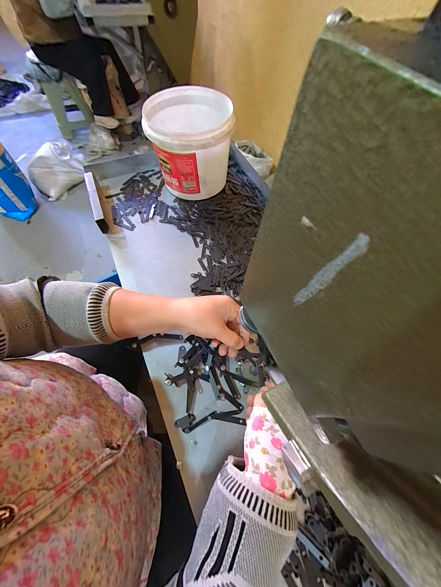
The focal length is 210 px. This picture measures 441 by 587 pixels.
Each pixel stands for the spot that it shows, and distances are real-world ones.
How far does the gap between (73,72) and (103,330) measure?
2340 mm

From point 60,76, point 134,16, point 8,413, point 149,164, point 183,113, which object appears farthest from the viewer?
point 60,76

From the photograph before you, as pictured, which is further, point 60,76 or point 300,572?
point 60,76

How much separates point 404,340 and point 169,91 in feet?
2.057

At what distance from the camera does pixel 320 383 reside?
0.091 meters

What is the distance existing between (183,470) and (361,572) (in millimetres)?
234

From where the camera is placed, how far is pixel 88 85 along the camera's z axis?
157.4 cm

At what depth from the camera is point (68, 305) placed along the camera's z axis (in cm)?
28.1

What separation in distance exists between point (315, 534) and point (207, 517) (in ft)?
0.512

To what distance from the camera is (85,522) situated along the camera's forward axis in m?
0.177

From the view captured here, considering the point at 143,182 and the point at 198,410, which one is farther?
the point at 143,182

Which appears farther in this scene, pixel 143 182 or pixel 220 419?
pixel 143 182

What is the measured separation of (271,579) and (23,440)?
0.237 meters

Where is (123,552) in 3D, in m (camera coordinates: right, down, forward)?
(-0.091, 0.241, 0.196)

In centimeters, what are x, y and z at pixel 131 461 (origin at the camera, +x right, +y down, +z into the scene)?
(-11.2, 21.3, 26.6)

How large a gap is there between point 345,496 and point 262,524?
137 millimetres

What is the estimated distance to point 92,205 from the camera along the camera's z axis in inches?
17.91

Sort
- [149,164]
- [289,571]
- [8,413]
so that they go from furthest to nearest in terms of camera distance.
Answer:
[149,164]
[289,571]
[8,413]

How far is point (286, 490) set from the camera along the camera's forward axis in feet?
0.670

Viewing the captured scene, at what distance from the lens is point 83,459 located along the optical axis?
0.205 m

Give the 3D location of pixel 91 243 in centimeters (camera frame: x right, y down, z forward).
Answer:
(-90.9, -35.2, 148.1)

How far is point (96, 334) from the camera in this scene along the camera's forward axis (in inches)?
11.55

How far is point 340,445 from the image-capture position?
0.124 meters
